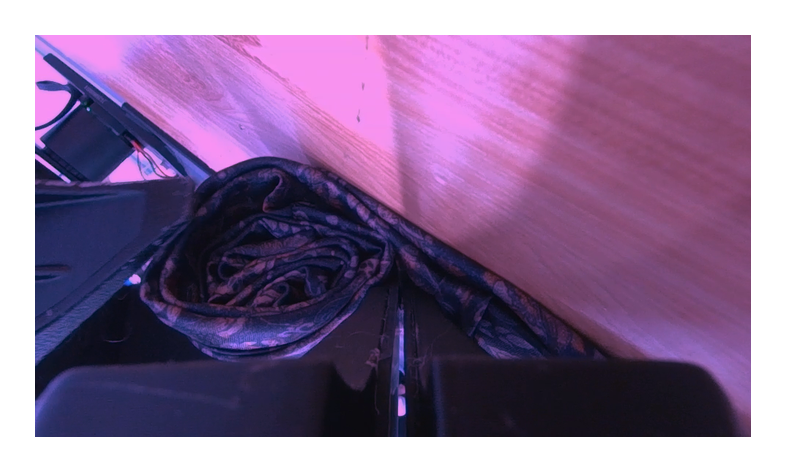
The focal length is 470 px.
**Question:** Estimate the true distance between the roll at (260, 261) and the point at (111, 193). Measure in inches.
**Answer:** approx. 1.6 inches

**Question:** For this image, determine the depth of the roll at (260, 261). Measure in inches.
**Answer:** approx. 5.3 inches

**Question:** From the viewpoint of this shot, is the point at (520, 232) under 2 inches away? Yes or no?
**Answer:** no

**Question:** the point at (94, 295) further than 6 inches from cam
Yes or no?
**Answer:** no

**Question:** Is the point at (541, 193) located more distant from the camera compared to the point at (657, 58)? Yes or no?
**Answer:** yes

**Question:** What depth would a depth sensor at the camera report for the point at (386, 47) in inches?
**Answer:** approx. 2.5 inches

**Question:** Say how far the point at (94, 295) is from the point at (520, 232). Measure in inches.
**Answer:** approx. 4.1 inches

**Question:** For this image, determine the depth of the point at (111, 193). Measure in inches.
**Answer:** approx. 4.9 inches

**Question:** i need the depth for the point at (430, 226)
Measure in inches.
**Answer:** approx. 4.3 inches

